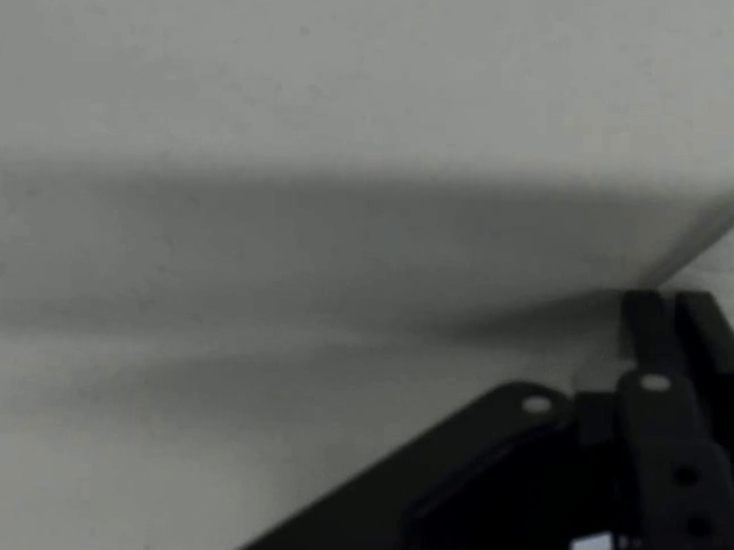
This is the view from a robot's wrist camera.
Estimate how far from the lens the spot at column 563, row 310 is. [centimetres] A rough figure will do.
Approximately 16 cm.
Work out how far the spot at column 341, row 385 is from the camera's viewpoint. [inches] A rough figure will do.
7 in from the camera.
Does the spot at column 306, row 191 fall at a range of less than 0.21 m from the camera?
yes
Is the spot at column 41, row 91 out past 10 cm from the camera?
yes
